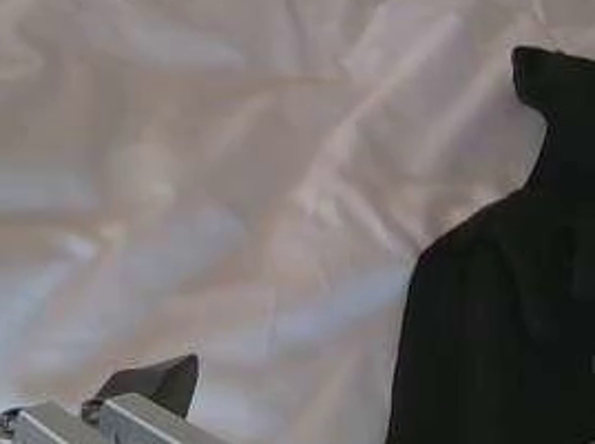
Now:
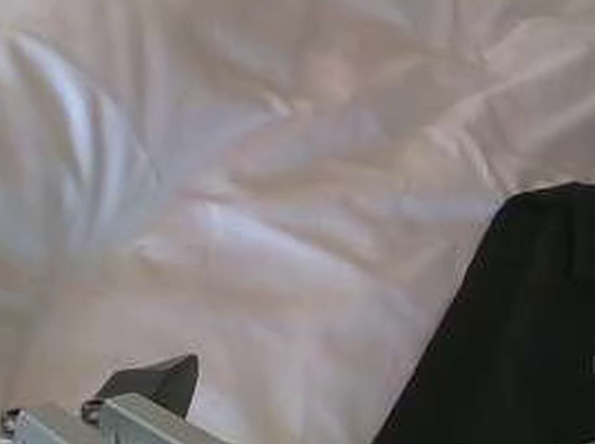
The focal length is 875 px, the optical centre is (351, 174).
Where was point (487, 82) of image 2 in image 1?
[355, 99]
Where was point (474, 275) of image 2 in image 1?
[402, 395]
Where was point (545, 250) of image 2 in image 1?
[485, 318]
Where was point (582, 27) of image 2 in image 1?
out of view
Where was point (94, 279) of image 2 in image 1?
out of view
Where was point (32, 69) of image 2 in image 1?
out of view
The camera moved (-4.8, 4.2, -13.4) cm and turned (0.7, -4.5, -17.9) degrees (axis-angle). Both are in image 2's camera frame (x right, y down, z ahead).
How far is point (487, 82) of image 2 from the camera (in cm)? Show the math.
In image 1: (355, 99)
Lens distortion: small
Without the rotation = (355, 99) rotated by (-0.7, 4.5, 17.9) degrees = (444, 125)
Shift in x = 444 - 487 = -43 px
Pixels from centre = 444 - 351 = 93 px
Depth = (focal length * move right - pixels from centre * move ahead) / shift = (875 * (-4.8) - 93 * (-13.4)) / (-43) = (-4200 - (-1246.2)) / (-43) = -2953.8 / (-43) = 68.7 cm
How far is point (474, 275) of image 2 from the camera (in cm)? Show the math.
In image 1: (402, 395)
Lens distortion: small
Without the rotation = (402, 395) rotated by (-0.7, 4.5, 17.9) degrees = (398, 423)
Shift in y = 423 - 275 = 148 px
Pixels from centre = 423 - 174 = 249 px
Depth = (focal length * move down - pixels from centre * move ahead) / shift = (875 * 4.2 - 249 * (-13.4)) / 148 = (3675 - (-3336.6)) / 148 = 7011.6 / 148 = 47.4 cm
